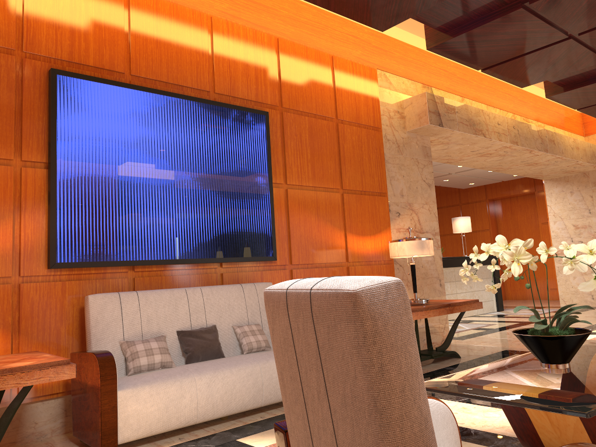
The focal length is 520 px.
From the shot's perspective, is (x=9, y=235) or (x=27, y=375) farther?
(x=9, y=235)

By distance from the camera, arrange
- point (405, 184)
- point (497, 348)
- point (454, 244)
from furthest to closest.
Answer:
point (454, 244), point (405, 184), point (497, 348)

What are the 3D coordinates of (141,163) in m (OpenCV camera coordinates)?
(-1.25, -0.31, 4.11)

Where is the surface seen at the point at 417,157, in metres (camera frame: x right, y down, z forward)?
(1.56, -0.59, 6.75)

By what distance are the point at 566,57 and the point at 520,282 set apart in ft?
28.7

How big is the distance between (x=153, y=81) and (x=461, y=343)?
4832 millimetres

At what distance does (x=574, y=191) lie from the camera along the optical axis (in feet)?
35.7

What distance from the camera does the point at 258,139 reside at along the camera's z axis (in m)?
4.93

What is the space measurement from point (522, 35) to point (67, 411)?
5.33m

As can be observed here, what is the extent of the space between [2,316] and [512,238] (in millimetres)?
12747

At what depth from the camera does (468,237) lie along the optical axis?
14.2 m

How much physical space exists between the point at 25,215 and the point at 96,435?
1551 mm

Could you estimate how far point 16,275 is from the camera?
11.4ft

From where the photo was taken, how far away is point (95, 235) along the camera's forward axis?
378 centimetres

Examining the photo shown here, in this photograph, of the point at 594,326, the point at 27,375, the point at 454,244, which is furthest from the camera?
the point at 454,244

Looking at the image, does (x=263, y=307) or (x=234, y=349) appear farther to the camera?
(x=263, y=307)

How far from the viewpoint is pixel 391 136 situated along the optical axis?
6.47 m

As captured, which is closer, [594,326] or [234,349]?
[234,349]

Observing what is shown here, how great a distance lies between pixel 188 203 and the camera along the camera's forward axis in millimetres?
4334

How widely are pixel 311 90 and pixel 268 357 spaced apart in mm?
2935

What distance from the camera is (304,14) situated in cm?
572

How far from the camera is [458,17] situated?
5.05 metres

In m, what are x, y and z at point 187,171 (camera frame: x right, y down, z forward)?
(-0.94, -0.26, 4.37)
